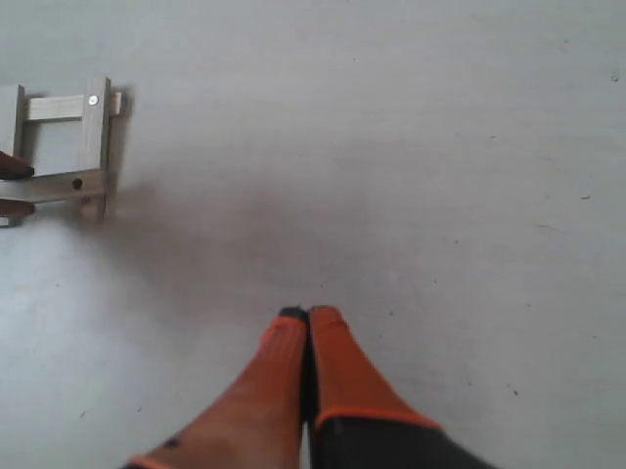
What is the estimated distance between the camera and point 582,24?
0.308 metres

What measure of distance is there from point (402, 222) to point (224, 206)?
0.121m

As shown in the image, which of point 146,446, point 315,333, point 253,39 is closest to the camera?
point 315,333

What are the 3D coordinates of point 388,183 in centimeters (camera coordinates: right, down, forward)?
(4.9, -2.0, 30.9)

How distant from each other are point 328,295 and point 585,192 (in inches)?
6.38

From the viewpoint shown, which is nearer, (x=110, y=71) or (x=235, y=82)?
(x=235, y=82)

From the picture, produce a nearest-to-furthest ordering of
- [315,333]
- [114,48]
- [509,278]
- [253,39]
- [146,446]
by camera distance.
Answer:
[315,333], [509,278], [146,446], [253,39], [114,48]

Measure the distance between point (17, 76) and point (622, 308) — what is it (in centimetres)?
46.4

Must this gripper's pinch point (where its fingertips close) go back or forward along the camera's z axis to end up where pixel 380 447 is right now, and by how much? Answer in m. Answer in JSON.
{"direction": "back", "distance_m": 0.057}

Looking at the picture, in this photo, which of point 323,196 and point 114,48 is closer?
point 323,196

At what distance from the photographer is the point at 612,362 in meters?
0.257

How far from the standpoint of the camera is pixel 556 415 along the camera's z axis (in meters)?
0.256

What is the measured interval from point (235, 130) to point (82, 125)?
0.386 feet

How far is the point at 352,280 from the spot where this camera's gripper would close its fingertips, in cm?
18.0

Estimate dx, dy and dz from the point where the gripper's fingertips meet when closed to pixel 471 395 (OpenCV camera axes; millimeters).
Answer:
(89, 68, 147)

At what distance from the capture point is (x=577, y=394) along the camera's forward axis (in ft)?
0.840

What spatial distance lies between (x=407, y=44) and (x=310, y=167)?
0.354ft

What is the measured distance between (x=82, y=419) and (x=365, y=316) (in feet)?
0.636

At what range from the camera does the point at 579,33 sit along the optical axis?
1.008ft

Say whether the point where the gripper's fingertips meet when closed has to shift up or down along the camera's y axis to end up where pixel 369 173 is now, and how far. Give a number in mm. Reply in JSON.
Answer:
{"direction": "up", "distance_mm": 59}

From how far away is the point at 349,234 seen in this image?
1.003 feet

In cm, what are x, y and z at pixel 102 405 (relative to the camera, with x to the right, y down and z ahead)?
(-13.4, 12.2, 31.2)

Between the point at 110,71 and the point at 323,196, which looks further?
the point at 110,71

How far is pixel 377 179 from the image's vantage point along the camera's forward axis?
0.311 m

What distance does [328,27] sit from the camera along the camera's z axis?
1.146 ft

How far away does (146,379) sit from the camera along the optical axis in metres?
0.310

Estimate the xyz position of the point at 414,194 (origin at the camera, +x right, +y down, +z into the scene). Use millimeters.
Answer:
(64, -12, 303)
